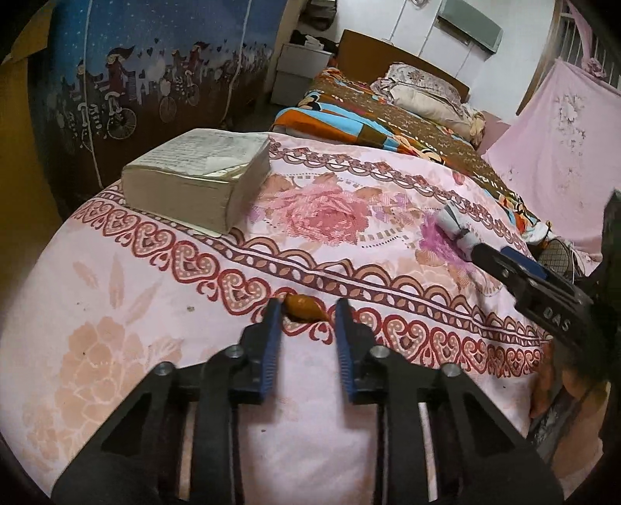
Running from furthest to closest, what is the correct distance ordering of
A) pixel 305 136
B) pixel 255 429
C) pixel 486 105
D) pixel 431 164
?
pixel 486 105 > pixel 305 136 > pixel 431 164 > pixel 255 429

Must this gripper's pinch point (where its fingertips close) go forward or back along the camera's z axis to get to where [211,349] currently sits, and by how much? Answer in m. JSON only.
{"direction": "back", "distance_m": 0.037}

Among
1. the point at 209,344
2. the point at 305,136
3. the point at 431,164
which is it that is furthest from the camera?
the point at 305,136

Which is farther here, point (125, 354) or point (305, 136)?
point (305, 136)

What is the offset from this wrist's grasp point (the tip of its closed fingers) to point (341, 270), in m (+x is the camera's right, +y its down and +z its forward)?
(0.021, -0.022, 0.011)

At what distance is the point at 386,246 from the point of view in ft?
0.54

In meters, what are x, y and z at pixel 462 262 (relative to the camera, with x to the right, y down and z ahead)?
(0.135, 0.012, 0.175)

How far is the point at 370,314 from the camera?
12.6 centimetres

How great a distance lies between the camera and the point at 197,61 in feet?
1.89

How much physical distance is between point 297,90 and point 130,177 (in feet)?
6.74

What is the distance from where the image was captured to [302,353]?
4.03 inches

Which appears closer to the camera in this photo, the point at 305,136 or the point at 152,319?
the point at 152,319

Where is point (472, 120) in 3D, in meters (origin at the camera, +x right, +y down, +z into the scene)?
(1.484, -1.137, 1.519)

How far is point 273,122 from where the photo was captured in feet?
1.64

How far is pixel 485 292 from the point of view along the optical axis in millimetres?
158

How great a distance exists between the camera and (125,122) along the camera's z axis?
1.396 ft

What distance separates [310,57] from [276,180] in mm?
1988

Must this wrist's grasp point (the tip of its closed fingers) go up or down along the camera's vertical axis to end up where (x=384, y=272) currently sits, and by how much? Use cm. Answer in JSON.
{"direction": "up", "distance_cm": 1.9}

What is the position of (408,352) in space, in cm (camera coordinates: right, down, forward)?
(5.6, 5.7, 11.4)

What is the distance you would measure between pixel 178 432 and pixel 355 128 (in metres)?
0.62

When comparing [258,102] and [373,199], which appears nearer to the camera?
[373,199]

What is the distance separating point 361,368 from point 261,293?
0.07 meters

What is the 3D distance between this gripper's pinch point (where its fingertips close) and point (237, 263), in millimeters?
48

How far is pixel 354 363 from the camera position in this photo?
0.246 ft

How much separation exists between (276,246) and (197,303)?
63mm

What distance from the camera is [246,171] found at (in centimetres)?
14.9

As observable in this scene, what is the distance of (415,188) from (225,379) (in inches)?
9.33
